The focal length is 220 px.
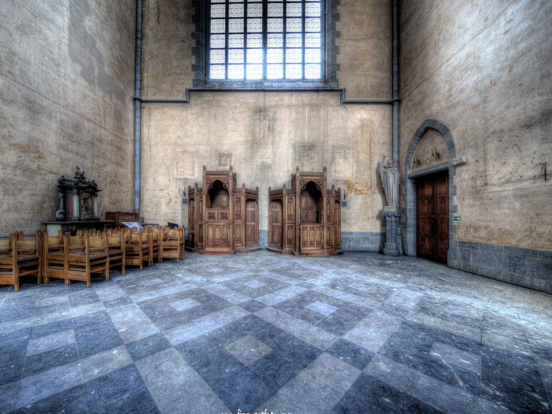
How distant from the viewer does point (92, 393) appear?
1.63m

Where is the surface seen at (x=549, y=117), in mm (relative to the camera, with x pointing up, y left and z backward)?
(1829, -5516, -5104)

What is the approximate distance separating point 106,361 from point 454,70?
1036cm

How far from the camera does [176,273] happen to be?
5194mm

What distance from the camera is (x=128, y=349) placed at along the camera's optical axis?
2.21 m

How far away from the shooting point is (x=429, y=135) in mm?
8400

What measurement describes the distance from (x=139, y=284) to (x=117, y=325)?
1.74 meters

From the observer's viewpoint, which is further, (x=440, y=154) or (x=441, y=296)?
(x=440, y=154)

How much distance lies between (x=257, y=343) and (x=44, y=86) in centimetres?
851

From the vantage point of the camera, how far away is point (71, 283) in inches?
166

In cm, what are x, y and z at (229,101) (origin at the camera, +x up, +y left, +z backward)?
(497, 230, -1031)

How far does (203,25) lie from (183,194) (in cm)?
828

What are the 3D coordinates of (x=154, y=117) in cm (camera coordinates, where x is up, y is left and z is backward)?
(425, 586, -1003)

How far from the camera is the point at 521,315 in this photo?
3752 millimetres

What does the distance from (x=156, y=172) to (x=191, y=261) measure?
5512 mm

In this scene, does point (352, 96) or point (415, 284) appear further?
point (352, 96)

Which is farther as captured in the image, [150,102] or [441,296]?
[150,102]

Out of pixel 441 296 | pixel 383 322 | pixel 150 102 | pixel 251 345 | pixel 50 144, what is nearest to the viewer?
pixel 251 345

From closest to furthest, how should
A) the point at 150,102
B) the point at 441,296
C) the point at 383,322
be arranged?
the point at 383,322 < the point at 441,296 < the point at 150,102

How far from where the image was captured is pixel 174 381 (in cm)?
183

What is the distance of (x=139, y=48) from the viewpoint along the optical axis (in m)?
9.98

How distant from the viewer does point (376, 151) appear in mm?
10303

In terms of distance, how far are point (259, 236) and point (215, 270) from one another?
4.26m
